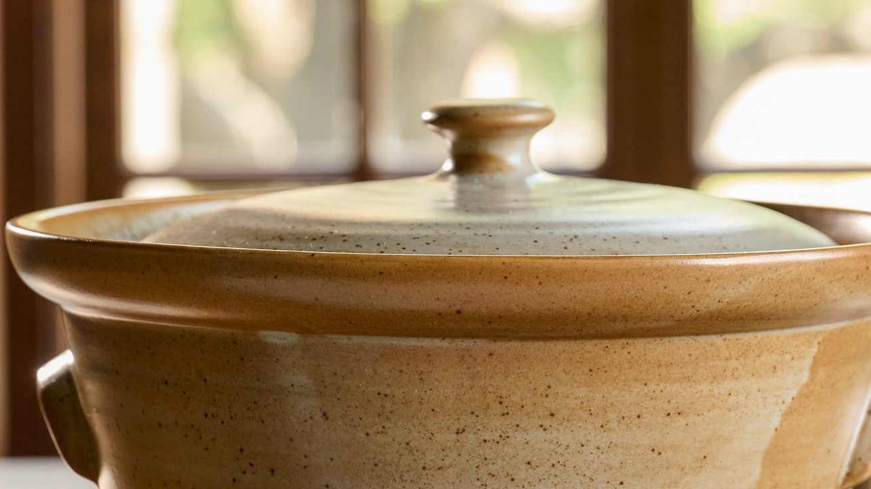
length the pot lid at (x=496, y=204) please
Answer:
I'd put the pot lid at (x=496, y=204) at 21.3 centimetres.
